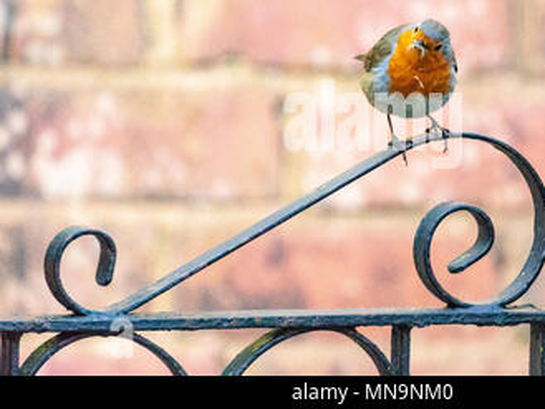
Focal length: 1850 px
Query: What's the actual width across the robin bird?
Result: 0.08 m.
Query: Which has the larger distance to the camera, the robin bird or the curled iron scroll near (299, 207)?
Result: The robin bird.
